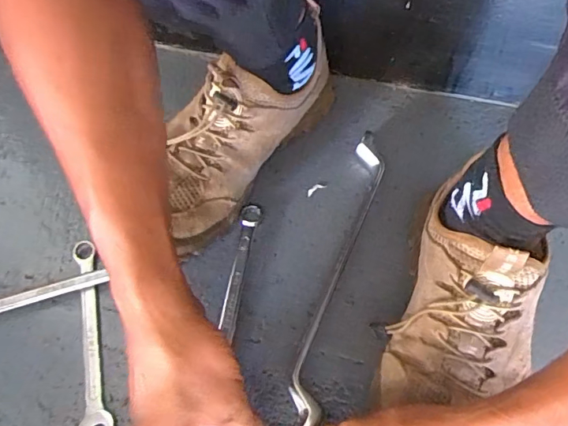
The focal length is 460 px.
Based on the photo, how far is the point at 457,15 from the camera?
17.86 inches

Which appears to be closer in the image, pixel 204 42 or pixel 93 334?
pixel 93 334

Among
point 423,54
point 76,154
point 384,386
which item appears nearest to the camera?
point 76,154

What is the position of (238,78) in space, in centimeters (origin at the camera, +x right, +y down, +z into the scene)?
(-3.8, -11.4, 39.3)

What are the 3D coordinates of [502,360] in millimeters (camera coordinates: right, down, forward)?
(159, 107, 332)

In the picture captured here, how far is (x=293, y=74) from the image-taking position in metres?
0.393

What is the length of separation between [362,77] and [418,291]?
27.9cm

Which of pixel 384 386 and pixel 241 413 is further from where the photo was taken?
pixel 384 386

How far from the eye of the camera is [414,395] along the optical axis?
31.3 cm

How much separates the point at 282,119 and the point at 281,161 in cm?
6.7

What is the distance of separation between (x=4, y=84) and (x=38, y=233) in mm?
212

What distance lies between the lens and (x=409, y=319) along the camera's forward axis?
0.339 m

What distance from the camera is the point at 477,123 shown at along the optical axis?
0.514 meters

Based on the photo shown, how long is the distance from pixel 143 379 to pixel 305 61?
0.278 m

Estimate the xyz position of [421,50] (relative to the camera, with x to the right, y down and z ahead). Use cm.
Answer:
(14.7, -17.3, 49.4)

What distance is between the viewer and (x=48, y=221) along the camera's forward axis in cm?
45.3

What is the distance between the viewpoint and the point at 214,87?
408mm

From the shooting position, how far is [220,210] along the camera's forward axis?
0.420 metres

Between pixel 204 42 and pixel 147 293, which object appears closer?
pixel 147 293

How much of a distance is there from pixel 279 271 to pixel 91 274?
170mm

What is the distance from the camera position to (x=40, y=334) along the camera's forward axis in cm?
39.7

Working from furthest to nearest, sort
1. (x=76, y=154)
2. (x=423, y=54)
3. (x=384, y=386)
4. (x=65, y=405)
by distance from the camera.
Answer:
(x=423, y=54) > (x=65, y=405) > (x=384, y=386) > (x=76, y=154)

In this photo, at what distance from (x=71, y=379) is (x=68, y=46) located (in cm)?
26.6
